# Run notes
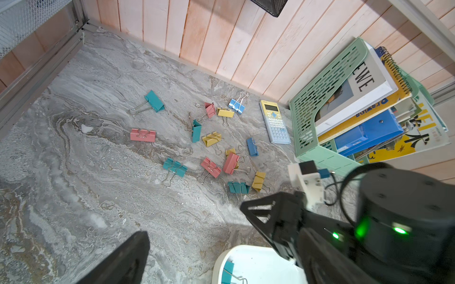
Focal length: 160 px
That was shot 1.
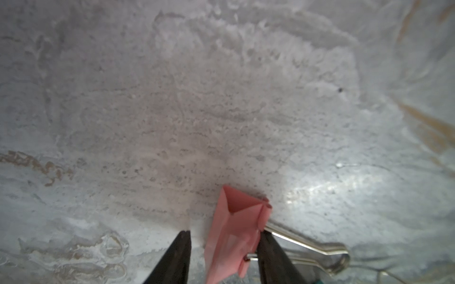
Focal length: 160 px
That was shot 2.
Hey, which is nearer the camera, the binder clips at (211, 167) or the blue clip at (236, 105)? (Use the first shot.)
binder clips

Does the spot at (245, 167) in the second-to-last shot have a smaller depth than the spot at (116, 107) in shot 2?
nope

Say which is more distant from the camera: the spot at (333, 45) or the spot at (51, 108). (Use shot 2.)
spot at (51, 108)

